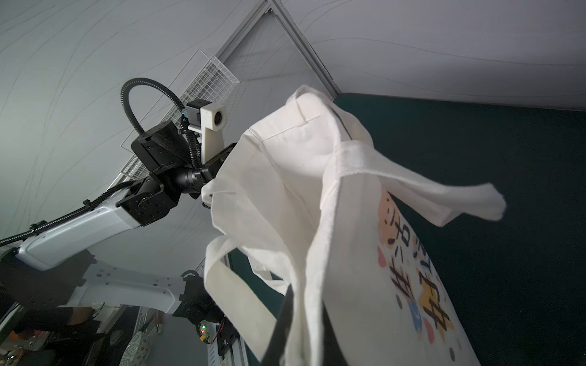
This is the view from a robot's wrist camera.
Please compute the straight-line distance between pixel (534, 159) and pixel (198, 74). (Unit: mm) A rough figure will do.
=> ~786 millimeters.
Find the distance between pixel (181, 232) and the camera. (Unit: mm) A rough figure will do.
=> ~792 millimeters.
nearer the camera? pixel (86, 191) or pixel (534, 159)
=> Pixel (534, 159).
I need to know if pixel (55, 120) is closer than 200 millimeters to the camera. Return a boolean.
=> False
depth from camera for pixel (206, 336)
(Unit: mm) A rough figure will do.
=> ~552 millimeters.
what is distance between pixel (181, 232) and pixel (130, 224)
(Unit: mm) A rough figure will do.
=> ~490 millimeters.
